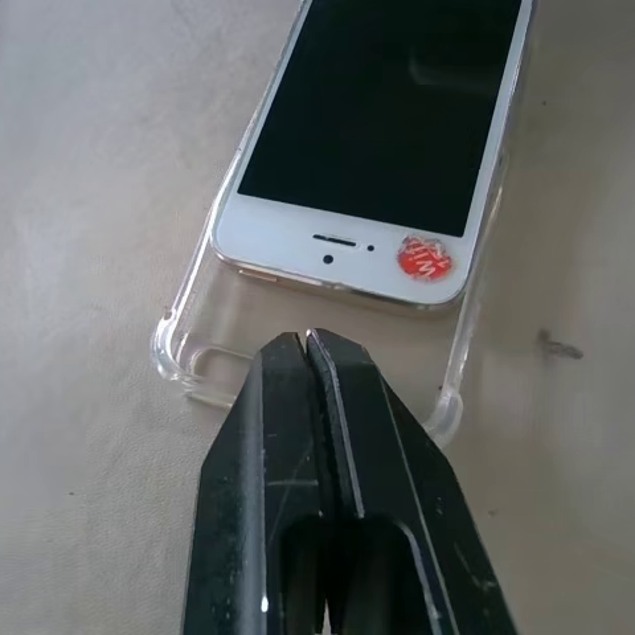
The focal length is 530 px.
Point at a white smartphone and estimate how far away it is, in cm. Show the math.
Location: (359, 191)
Edge pixels: (260, 111), (500, 159)
Size in pixels = √((500 − 260)² + (159 − 111)²) = 245 px
Real size ≈ 6.0 cm
Depth = focal length × real size ÷ size in pixels = 530 × 6.0 ÷ 245 = 13.0 cm
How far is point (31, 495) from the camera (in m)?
0.107
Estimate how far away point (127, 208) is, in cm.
13.5
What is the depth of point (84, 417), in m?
0.113
